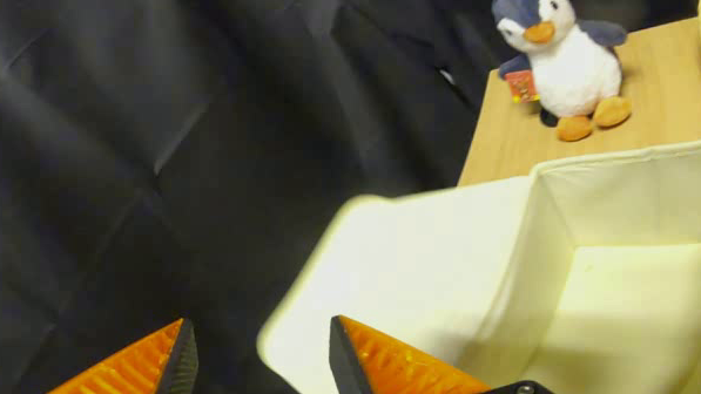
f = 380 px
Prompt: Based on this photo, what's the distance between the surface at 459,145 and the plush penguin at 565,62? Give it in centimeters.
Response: 63.9 cm

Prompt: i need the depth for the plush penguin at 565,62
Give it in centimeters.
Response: 38.4 cm

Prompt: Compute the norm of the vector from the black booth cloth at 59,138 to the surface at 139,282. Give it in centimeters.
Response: 32.9 cm

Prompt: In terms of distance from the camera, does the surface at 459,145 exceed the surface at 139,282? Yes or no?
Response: Yes

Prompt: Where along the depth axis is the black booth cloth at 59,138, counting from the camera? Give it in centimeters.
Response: 51.8 cm

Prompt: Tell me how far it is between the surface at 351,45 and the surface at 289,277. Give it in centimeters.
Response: 60.5 cm

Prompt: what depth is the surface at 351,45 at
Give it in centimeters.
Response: 82.5 cm

